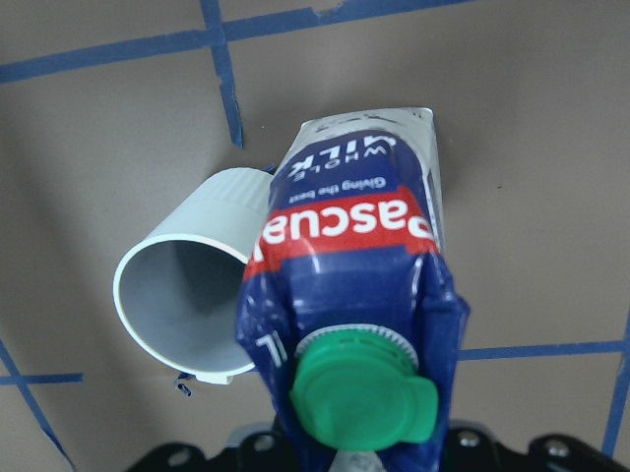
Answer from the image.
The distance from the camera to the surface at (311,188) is 5.8 inches.
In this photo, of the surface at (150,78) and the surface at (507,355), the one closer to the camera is the surface at (150,78).
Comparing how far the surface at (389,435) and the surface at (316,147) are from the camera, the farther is the surface at (316,147).
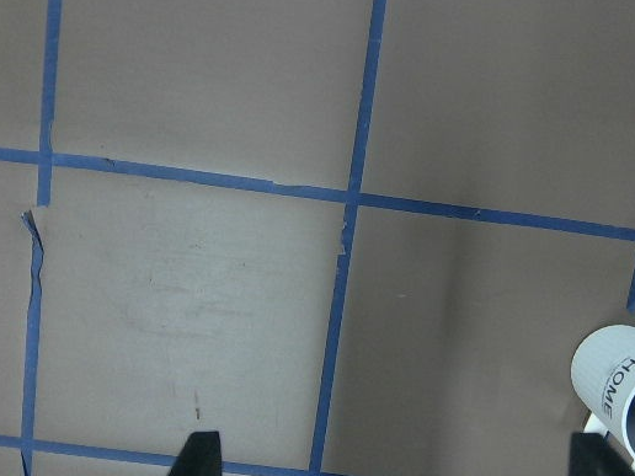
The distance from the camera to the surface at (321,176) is 17.7 inches.
